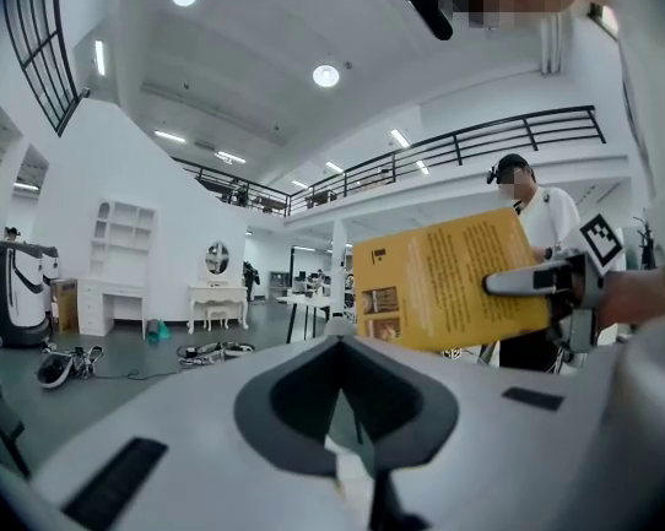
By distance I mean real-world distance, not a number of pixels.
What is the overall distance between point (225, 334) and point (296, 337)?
1171mm

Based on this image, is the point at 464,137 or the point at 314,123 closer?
the point at 464,137

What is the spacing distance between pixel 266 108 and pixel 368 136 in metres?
3.404

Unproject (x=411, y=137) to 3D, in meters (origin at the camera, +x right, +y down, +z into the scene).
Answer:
(2.644, -4.257, 5.018)

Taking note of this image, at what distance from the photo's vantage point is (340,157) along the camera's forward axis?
6.453 m

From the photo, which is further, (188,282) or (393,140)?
(393,140)

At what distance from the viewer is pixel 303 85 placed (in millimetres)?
3541

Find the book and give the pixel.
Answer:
(442, 282)

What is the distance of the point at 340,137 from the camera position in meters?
4.419

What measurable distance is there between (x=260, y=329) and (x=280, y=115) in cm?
606.9

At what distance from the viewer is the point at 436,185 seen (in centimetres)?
257.1

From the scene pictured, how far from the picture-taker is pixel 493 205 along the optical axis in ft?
8.220

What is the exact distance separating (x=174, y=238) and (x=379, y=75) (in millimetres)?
5562

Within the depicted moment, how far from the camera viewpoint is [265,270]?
6.498m

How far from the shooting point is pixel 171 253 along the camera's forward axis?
250.7 centimetres

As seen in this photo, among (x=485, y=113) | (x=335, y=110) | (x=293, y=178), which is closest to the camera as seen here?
(x=485, y=113)

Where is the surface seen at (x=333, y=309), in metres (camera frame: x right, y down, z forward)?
(0.009, 0.953, 3.954)

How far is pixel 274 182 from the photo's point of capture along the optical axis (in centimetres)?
704.8
